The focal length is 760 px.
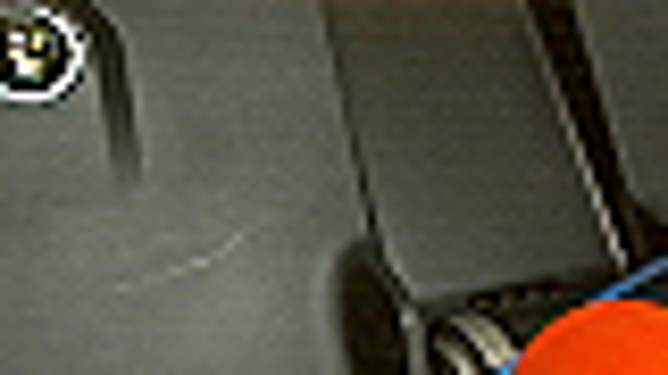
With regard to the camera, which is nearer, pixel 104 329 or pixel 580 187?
pixel 104 329

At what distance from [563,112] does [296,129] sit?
0.217 meters

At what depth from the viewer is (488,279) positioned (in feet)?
1.603

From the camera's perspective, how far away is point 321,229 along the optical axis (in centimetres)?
43.8

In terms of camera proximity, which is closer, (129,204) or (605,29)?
(129,204)

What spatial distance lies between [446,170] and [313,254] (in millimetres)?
131

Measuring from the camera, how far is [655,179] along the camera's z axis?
51.6 cm

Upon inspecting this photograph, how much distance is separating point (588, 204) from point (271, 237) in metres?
0.239

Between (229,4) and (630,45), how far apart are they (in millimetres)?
292

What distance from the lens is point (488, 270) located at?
491mm

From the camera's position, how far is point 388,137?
1.687 ft

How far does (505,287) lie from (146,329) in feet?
0.740

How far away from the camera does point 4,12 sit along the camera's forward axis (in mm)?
434

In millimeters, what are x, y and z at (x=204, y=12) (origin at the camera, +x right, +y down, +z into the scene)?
(-76, -106, 471)

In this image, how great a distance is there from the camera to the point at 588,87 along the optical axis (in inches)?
21.09

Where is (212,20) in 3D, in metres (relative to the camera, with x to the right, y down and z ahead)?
(-0.071, -0.101, 0.471)

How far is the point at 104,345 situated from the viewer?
39.9cm

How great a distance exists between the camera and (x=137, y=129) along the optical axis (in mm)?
439

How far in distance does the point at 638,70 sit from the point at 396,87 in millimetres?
182

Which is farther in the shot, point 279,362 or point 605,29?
point 605,29

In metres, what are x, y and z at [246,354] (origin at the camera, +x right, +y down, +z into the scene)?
(-0.046, 0.089, 0.408)
